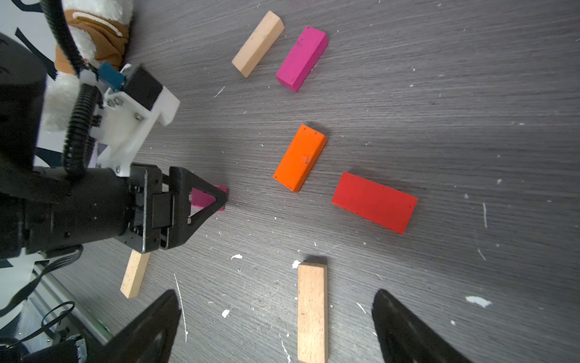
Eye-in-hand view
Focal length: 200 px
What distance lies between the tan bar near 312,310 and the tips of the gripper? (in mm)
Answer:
Estimated at 102 mm.
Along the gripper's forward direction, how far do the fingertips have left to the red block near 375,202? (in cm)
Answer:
Approximately 8.2 cm.
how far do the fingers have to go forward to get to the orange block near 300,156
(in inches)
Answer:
Approx. 5.2 in.
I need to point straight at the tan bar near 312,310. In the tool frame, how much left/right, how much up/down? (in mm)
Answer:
Go 28 mm right and 84 mm down.
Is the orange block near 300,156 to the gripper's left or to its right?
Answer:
Right, I think.
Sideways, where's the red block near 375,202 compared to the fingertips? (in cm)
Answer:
Best guess: 7.8 cm right.
